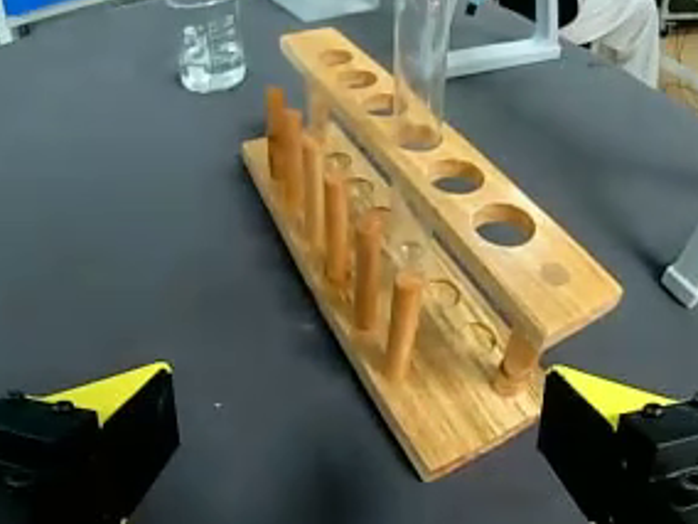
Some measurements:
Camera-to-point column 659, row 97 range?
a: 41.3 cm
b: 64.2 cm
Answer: a
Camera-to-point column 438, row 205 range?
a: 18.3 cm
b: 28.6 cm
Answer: a
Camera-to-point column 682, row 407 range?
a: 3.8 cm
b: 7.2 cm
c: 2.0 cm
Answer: b
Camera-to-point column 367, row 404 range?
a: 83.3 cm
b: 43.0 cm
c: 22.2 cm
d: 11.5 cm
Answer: c
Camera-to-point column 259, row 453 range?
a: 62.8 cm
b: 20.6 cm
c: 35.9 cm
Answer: b
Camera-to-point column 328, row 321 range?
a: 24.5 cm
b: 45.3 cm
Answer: a
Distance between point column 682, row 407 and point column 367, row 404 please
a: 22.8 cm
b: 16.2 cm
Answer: b
